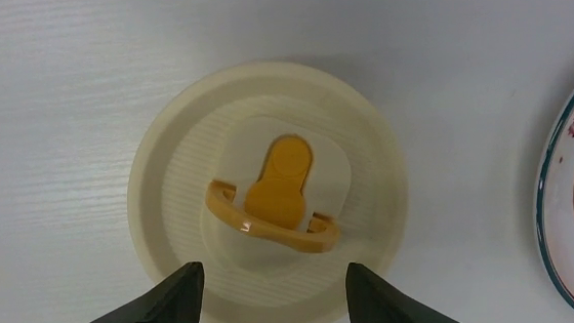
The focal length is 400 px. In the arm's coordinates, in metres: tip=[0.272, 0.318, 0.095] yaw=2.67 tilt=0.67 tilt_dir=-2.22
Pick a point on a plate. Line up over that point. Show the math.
Plate: pixel (568, 199)
Where the gripper would land: (267, 255)
Gap right in the image ≈ 0.193 m
Gap up in the image ≈ 0.007 m
Image right, in the arm's axes = (cos(yaw), sin(yaw)) = (cos(2.67), sin(2.67)) = (-0.891, 0.454)
Image up, in the arm's axes = (-sin(yaw), cos(yaw)) = (-0.454, -0.891)
Move = gap right · image right + gap up · image up = 0.193 · (-0.891, 0.454) + 0.007 · (-0.454, -0.891) = (-0.175, 0.081) m
Goal = tip + move = (0.272, 0.318) + (-0.175, 0.081) = (0.097, 0.399) m
Distance to move = √((-0.175)² + 0.081²) = 0.193 m
Lined up before moving (within 0.02 m)? 0.193 ≥ 0.02, so no
